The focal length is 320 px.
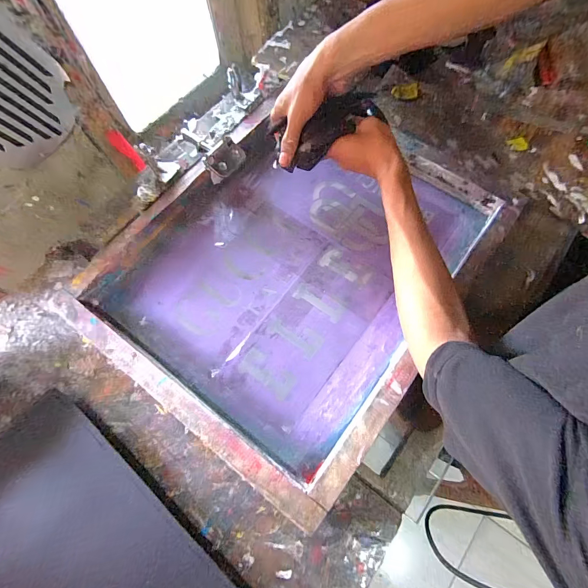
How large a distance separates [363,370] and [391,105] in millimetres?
518

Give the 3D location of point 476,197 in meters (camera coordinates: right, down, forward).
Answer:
(0.297, -0.156, 0.524)

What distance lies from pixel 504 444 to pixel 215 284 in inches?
16.30

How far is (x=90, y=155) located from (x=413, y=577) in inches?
48.88

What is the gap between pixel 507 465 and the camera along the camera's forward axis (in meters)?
0.223

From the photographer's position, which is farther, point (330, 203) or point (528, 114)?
point (528, 114)

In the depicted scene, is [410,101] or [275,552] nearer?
[275,552]

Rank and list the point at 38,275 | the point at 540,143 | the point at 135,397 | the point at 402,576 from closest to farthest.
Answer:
the point at 135,397
the point at 38,275
the point at 540,143
the point at 402,576

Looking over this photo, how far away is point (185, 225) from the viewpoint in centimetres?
53.3

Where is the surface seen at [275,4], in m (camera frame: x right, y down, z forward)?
(-0.040, -0.622, 0.720)

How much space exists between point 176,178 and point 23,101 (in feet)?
0.667

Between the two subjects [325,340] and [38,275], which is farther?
[38,275]

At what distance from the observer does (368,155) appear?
16.68 inches

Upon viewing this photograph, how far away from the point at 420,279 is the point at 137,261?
40.9 centimetres

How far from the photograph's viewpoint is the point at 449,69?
0.661 meters

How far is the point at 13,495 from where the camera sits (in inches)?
16.00

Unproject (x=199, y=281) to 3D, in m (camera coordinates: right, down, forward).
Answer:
(-0.148, -0.018, 0.514)

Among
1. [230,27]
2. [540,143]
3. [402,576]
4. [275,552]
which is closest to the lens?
[275,552]

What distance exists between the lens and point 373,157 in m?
0.419

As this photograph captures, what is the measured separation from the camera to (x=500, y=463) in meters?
0.228

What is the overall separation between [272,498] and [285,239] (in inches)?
14.34

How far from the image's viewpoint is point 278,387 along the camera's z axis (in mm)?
442

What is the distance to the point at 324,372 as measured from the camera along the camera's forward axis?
0.450 metres
